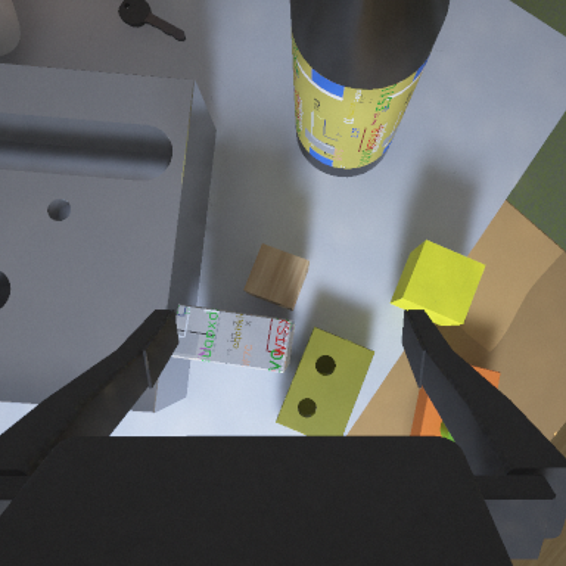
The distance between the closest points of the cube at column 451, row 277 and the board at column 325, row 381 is 33 millimetres.
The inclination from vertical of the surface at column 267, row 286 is 90°.
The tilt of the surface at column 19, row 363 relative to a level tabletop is 0°.
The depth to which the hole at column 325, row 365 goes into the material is 14 millimetres.
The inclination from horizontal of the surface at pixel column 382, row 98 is 90°.
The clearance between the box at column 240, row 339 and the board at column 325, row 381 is 6 millimetres.
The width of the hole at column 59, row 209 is 12 millimetres.
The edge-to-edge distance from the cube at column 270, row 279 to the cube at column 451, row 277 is 57 millimetres.
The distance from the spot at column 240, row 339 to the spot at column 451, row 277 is 123 millimetres.
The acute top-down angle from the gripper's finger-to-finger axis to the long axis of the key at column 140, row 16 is 30°.
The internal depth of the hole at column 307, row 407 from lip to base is 8 millimetres.
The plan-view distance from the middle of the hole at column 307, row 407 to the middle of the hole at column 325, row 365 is 27 millimetres.
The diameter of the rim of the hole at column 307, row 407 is 11 millimetres.
